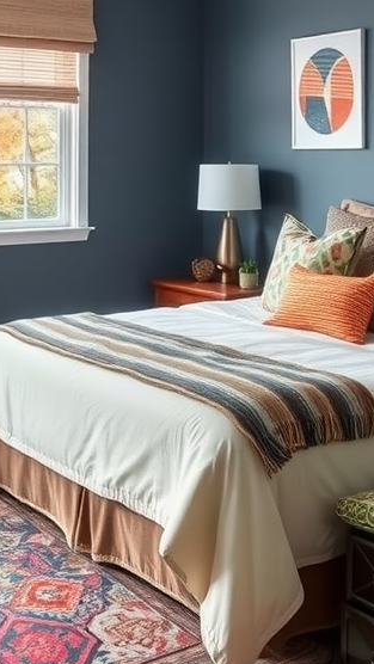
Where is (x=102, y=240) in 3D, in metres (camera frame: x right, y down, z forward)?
(-0.52, -0.56, 5.78)

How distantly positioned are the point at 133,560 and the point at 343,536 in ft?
2.41

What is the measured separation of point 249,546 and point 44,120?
361cm

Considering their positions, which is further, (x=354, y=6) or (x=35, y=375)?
(x=354, y=6)

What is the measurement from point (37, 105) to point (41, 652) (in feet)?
11.5

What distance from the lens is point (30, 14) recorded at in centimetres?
518

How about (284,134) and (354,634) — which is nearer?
(354,634)

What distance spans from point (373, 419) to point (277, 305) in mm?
1502

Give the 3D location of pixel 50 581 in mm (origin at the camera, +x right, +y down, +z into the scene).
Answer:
(-448, 810, 3193)

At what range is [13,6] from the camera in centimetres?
511

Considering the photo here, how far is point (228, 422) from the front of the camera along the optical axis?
2.63 meters

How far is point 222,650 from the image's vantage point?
2480 millimetres

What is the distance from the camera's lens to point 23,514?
3.77 m

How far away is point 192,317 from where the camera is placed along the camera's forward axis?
4242 millimetres

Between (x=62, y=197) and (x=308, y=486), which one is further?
(x=62, y=197)

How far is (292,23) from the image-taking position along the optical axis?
17.7 ft

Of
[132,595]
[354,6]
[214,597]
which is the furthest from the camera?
[354,6]

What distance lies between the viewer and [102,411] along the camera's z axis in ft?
10.2

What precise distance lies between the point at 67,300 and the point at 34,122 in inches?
42.7

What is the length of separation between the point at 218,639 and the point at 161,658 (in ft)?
1.04

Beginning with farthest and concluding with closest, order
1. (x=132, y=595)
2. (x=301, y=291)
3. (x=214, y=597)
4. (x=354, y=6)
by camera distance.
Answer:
(x=354, y=6), (x=301, y=291), (x=132, y=595), (x=214, y=597)

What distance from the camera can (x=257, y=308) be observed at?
4547 mm

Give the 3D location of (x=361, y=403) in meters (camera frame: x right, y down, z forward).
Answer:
(0.51, 0.21, 2.84)
